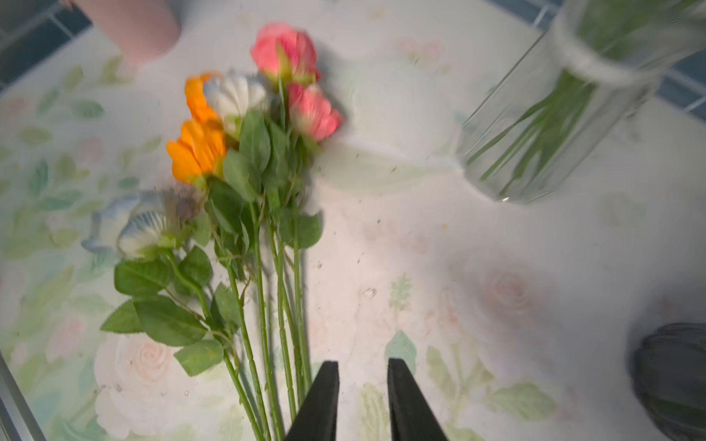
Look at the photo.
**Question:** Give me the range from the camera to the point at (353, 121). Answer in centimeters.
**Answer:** 32.2 centimeters

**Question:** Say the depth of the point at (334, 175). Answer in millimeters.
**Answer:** 302 millimeters

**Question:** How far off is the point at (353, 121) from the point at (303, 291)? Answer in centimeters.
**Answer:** 20.9 centimeters

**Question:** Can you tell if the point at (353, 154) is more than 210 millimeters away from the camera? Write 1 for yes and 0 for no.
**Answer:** 1

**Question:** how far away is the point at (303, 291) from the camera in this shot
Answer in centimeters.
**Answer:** 26.5 centimeters

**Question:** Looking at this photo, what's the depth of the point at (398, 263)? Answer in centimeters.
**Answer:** 27.0 centimeters

